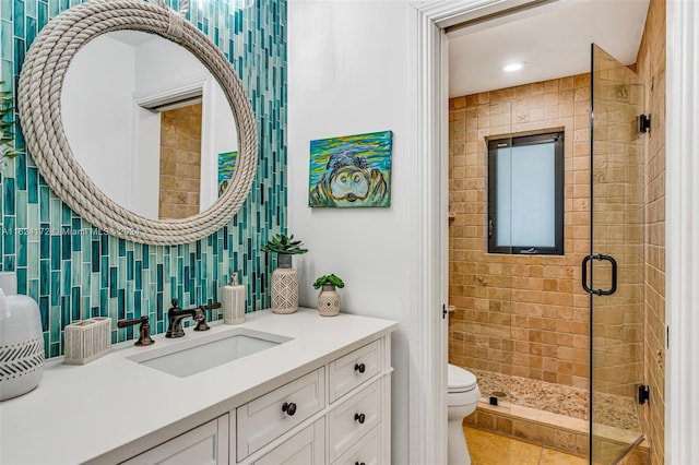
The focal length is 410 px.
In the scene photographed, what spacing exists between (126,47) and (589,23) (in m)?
2.38

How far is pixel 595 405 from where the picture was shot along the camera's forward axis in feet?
6.48

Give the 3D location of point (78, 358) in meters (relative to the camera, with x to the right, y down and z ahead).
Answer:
(-0.73, 0.34, 1.08)

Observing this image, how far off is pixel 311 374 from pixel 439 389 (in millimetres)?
745

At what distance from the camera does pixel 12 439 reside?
72 cm

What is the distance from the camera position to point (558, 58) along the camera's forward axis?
2.76 meters

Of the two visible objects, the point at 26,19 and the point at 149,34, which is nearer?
the point at 26,19

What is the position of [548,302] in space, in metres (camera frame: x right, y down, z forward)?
(1.56, 0.55, 3.16)

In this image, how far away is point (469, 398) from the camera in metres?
2.19

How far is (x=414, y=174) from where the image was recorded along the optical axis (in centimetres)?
165

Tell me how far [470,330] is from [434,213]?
2.16 m

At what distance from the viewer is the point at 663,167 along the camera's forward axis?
1.77 meters

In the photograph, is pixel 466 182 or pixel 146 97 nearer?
pixel 146 97

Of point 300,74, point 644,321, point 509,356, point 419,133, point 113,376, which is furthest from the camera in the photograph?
point 509,356

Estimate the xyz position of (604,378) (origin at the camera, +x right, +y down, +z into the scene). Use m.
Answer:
(1.29, 0.74, 2.05)

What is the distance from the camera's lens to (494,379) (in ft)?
10.8

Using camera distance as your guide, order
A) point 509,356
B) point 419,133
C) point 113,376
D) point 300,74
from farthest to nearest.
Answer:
1. point 509,356
2. point 300,74
3. point 419,133
4. point 113,376

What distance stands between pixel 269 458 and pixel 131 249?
30.9 inches

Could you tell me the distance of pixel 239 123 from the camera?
1.71m

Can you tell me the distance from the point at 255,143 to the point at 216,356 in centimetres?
89

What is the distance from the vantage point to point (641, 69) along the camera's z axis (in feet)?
8.19

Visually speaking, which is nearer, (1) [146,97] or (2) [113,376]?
(2) [113,376]

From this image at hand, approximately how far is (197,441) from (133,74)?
45.4 inches
